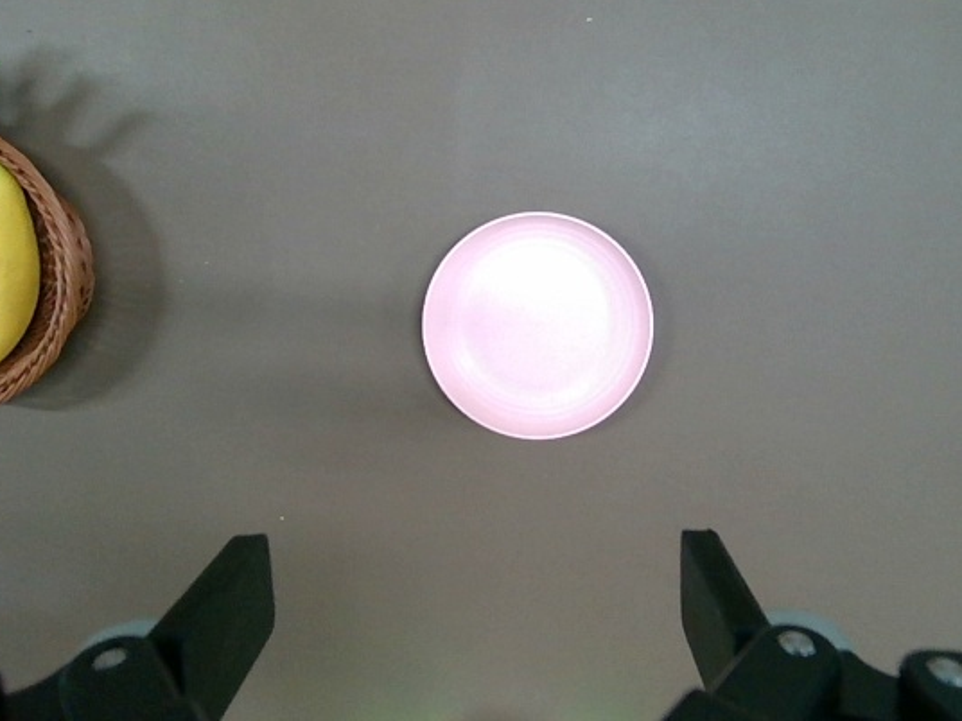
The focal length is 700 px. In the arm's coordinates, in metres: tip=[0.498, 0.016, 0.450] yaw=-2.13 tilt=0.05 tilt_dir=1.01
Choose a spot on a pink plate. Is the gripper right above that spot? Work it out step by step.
Pink plate: at (537, 309)
Spot straight below the gripper: (531, 302)
Error right in the picture ≈ 0.005 m
Error up in the picture ≈ -0.006 m
Picture right, in the arm's axes = (cos(yaw), sin(yaw)) = (cos(-2.13), sin(-2.13)) = (-0.531, -0.848)
Picture up, in the arm's axes = (-sin(yaw), cos(yaw)) = (0.848, -0.531)
Move = error right × picture right + error up × picture up = 0.005 × (-0.531, -0.848) + (-0.006) × (0.848, -0.531) = (-0.008, -0.001) m
Goal = tip + move = (0.498, 0.016) + (-0.008, -0.001) = (0.490, 0.015) m
Length of the move = √((-0.008)² + (-0.001)²) = 0.008 m
Lined up (within 0.02 m)? 0.008 < 0.02, so yes
